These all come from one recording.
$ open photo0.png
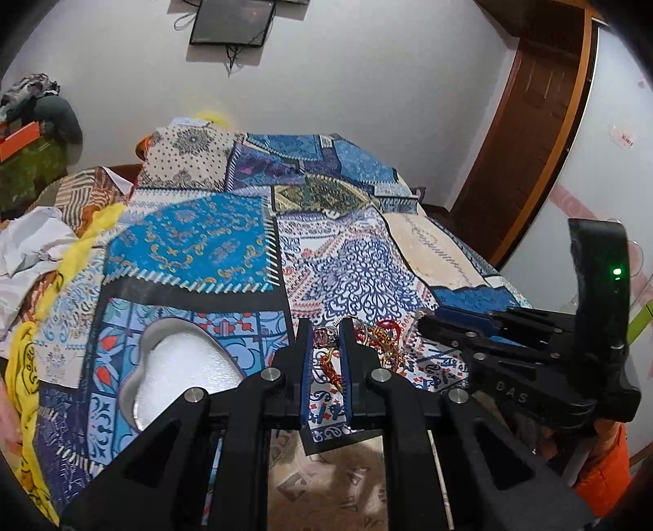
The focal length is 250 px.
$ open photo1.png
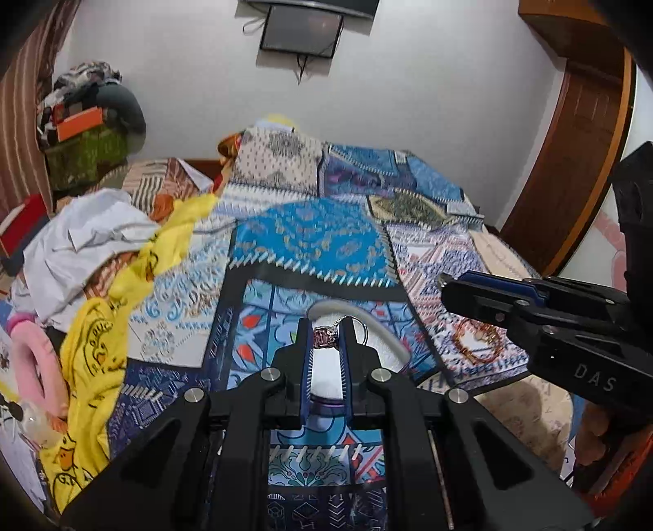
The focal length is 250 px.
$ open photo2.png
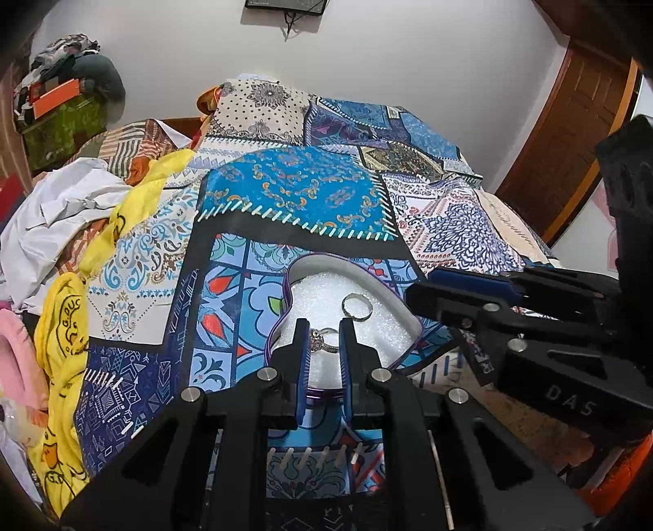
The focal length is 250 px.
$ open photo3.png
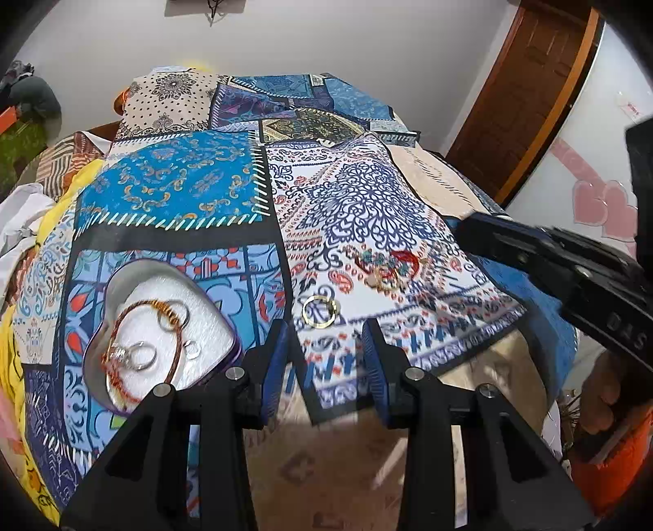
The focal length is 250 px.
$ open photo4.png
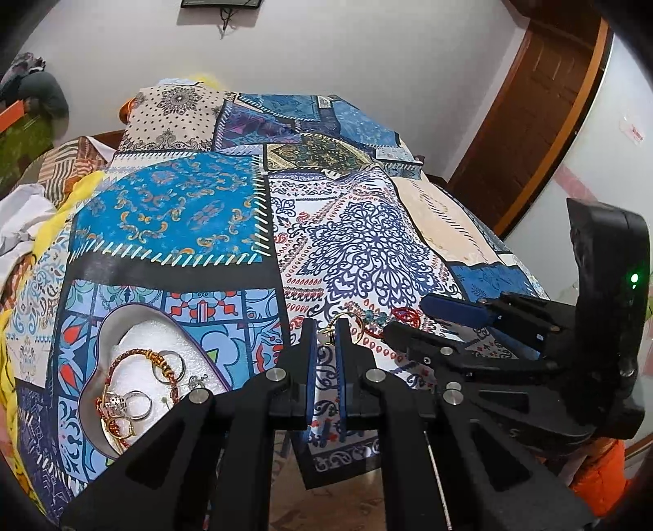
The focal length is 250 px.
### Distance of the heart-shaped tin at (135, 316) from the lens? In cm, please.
I'd estimate 12.3 cm.

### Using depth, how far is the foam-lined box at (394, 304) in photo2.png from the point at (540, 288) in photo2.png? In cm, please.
9.8 cm or so.

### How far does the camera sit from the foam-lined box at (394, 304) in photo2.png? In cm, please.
Somewhere near 16.6 cm.

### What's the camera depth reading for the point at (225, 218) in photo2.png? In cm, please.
21.1 cm, roughly.

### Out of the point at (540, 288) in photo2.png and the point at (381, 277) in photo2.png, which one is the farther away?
The point at (381, 277) in photo2.png is more distant.

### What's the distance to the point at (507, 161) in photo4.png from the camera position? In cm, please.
The point at (507, 161) in photo4.png sits about 142.3 cm away.

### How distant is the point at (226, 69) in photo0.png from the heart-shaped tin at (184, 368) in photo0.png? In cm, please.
Best guess: 143.7 cm.

